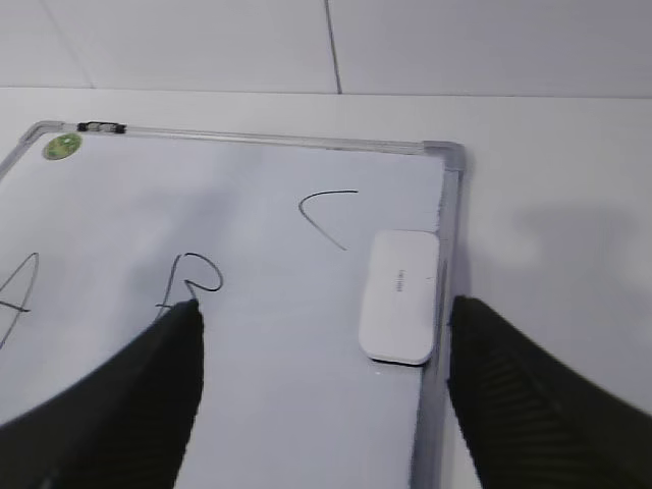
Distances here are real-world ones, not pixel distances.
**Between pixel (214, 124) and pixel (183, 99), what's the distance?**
About 88 mm.

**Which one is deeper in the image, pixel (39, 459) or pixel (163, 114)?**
Pixel (163, 114).

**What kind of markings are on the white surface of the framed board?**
Thin dark hand-drawn lines

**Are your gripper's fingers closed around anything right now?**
No, your gripper's fingers are open and holding nothing.

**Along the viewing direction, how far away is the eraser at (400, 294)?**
About 431 mm.

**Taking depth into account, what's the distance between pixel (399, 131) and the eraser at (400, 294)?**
About 268 mm.

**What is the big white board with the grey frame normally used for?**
Writing and drawing with markers

